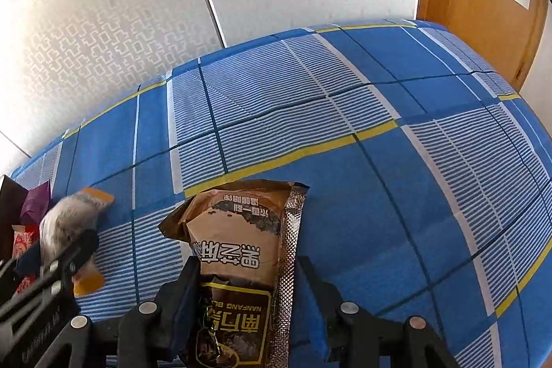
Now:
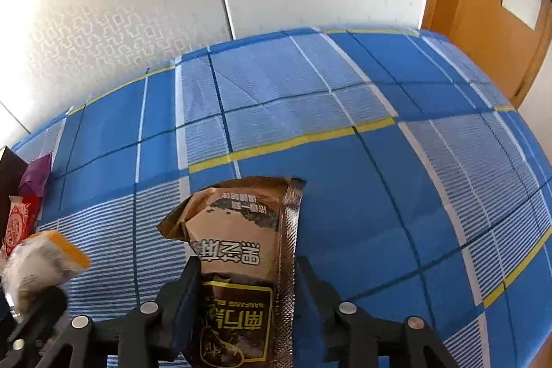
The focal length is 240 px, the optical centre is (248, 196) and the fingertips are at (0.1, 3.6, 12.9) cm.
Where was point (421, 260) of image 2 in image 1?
[430, 276]
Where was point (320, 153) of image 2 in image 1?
[320, 165]
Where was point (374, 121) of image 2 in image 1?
[376, 126]
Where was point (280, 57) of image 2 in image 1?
[273, 64]
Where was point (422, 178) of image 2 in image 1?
[429, 185]
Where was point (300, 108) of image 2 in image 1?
[297, 118]
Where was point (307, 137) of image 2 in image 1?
[305, 150]
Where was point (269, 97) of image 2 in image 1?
[263, 109]
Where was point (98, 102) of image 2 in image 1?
[92, 124]
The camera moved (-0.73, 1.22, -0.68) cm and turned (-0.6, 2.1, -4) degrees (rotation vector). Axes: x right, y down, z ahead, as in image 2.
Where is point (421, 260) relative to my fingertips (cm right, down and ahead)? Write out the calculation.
Match in image 1: (430, 276)
Lens distortion: too large to triangulate
Depth by eye ≈ 11.4 cm
Right of the camera ≈ 10.5 cm
Down from the camera ≈ 3.9 cm
From the fingertips = (right, down, depth) − fingertips = (10.5, 3.9, 11.4) − (0.1, 3.6, 12.9) = (10.4, 0.3, -1.5) cm
Between the fingers? no
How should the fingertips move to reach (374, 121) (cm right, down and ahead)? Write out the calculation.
Match in image 1: (376, 126)
Lens distortion: too large to triangulate
Depth by eye ≈ 16.5 cm
Right of the camera ≈ 10.1 cm
Down from the camera ≈ -6.0 cm
From the fingertips = (right, down, depth) − fingertips = (10.1, -6.0, 16.5) − (0.1, 3.6, 12.9) = (10.0, -9.6, 3.6) cm
Between the fingers? no
